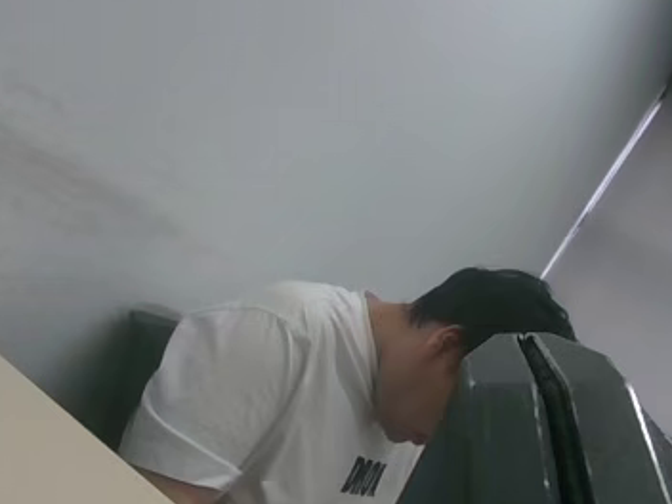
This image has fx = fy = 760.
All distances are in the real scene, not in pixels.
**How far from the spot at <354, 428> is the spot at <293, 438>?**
7.9 cm

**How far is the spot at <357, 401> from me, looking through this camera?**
93.1 cm

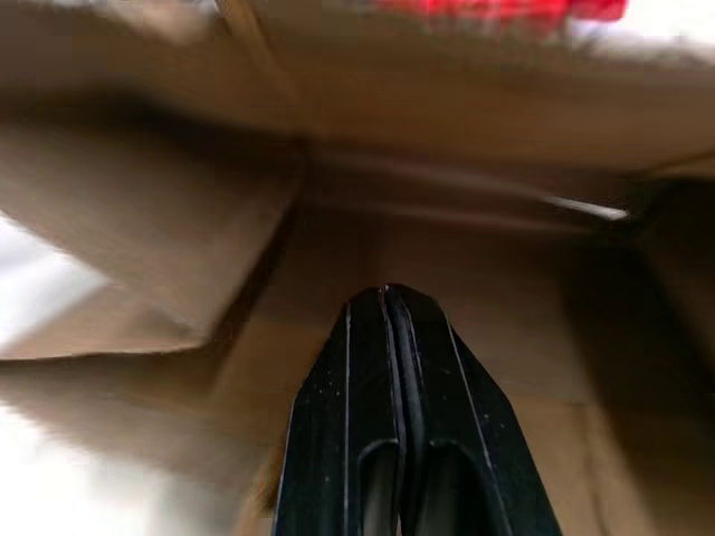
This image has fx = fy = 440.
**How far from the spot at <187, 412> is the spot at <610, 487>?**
9.0 cm

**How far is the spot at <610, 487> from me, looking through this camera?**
9.2 cm

